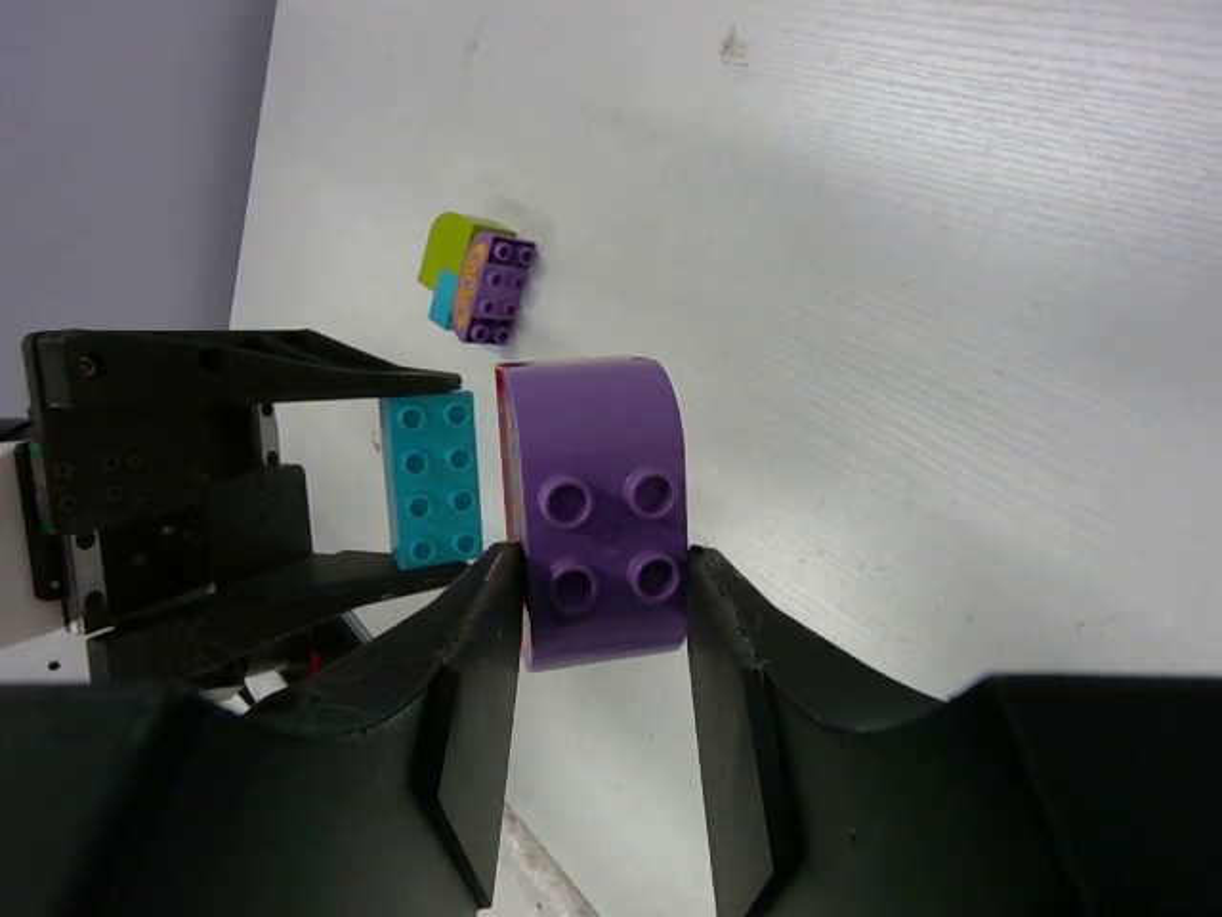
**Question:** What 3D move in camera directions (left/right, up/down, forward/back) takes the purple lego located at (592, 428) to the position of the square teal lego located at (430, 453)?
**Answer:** 6.1 centimetres left, then 0.4 centimetres down, then 13.5 centimetres forward

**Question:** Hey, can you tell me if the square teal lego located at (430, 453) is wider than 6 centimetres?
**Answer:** No

